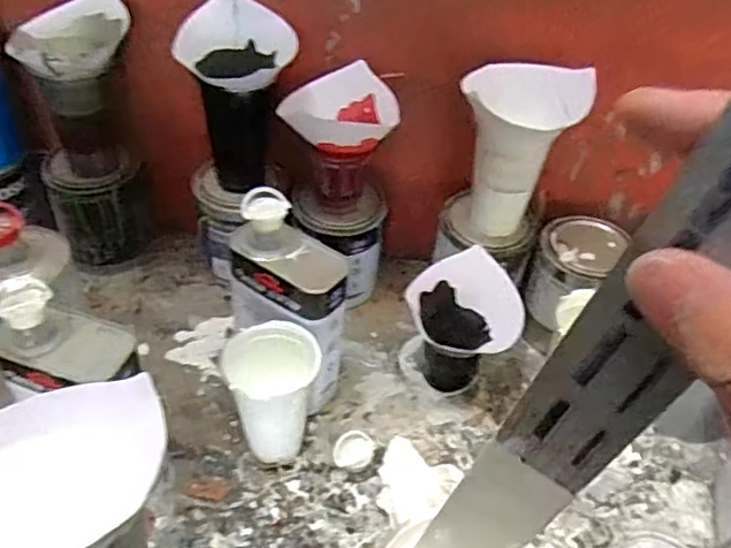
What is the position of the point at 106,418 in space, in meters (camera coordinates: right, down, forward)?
(-0.152, 0.085, 0.396)

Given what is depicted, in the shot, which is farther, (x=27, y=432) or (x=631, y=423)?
(x=27, y=432)

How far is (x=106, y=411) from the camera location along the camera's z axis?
0.40 metres

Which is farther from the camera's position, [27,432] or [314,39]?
[314,39]

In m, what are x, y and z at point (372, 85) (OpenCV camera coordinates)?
(0.007, -0.193, 0.695)

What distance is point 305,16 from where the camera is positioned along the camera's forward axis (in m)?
0.68

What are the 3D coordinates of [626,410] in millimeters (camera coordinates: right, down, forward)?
(72, 38, 187)

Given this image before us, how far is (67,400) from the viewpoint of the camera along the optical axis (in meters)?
0.40

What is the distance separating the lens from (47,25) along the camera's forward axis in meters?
0.68

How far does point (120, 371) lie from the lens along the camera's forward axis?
20.96 inches

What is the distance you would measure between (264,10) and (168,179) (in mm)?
283

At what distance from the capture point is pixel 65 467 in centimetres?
37.2

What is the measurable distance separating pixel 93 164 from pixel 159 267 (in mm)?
153

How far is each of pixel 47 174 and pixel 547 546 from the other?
0.66 metres

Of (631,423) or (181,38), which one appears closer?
(631,423)

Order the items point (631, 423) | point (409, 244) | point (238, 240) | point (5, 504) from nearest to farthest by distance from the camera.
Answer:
point (631, 423)
point (5, 504)
point (238, 240)
point (409, 244)

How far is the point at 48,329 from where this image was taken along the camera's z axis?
55.4 centimetres

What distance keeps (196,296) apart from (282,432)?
263 millimetres

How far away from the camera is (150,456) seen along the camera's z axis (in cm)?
38.7

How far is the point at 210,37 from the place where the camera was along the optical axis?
685 mm

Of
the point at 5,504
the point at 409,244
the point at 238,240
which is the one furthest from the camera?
the point at 409,244

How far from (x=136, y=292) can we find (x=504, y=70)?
50.8 cm
